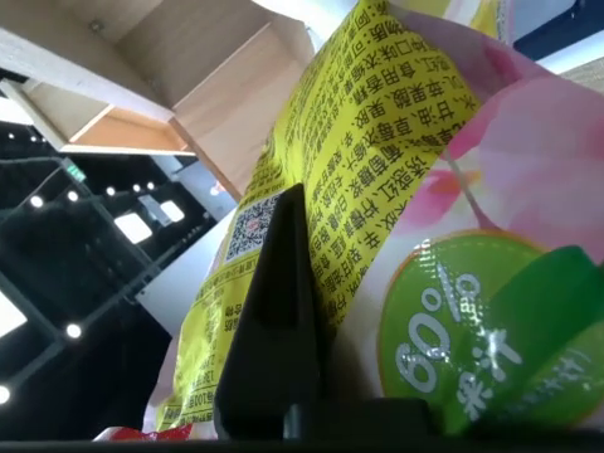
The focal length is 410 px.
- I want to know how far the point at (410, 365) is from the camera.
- Approximately 68 millimeters
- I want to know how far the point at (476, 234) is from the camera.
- Approximately 63 millimeters
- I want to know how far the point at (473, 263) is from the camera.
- Approximately 62 millimeters
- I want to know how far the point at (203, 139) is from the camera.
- Approximately 747 millimeters
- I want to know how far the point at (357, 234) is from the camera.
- Approximately 81 millimeters
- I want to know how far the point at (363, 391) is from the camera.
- Approximately 75 millimeters
